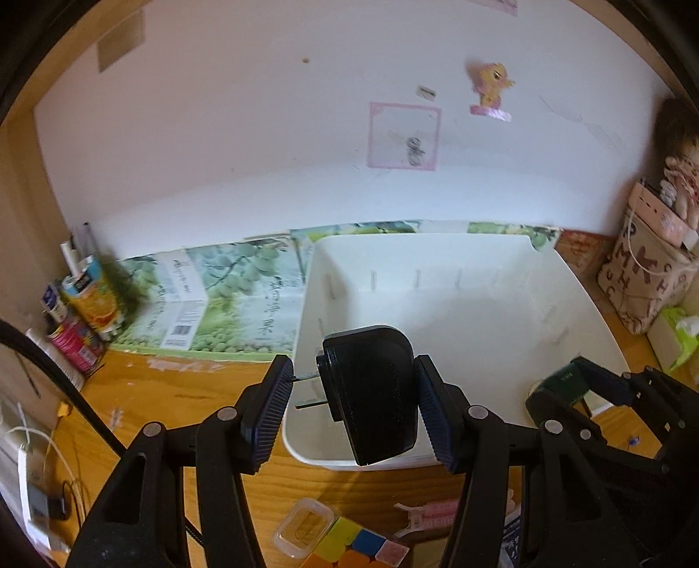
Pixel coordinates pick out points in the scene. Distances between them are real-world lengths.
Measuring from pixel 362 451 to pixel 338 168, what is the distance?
0.822ft

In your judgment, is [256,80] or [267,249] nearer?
[256,80]

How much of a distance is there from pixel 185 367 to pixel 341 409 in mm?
284

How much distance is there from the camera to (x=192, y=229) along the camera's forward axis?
29.4cm

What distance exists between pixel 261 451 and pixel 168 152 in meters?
0.32

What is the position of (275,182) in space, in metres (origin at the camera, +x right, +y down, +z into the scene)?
(-0.079, -0.117, 0.264)

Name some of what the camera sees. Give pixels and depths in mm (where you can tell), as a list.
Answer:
- white bin [459,306]: 335 mm
- small clear box [302,527]
- black plug adapter [371,393]: 99 mm

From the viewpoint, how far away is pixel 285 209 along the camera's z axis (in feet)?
0.94

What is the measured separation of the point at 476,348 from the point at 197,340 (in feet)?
1.18

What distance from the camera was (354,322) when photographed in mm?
327

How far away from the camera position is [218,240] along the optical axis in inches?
12.13

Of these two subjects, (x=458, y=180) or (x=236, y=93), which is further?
(x=458, y=180)

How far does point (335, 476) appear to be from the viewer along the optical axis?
7.83 inches

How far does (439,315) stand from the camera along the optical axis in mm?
328

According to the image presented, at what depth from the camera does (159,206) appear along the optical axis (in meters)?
0.27

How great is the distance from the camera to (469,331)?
307 mm

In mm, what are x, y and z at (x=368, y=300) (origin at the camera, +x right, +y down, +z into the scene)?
(24, 11, 351)
